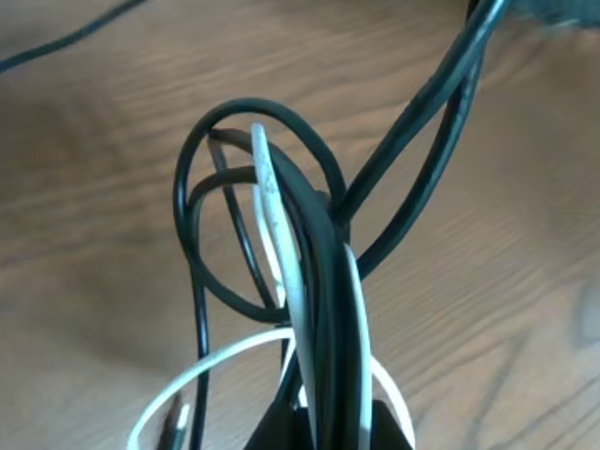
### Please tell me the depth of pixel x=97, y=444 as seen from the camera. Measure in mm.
289 mm

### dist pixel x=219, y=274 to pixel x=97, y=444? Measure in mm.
114 mm

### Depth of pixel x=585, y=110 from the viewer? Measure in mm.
499 mm

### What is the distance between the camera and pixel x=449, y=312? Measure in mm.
387 mm

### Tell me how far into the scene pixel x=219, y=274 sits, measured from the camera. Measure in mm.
336 mm

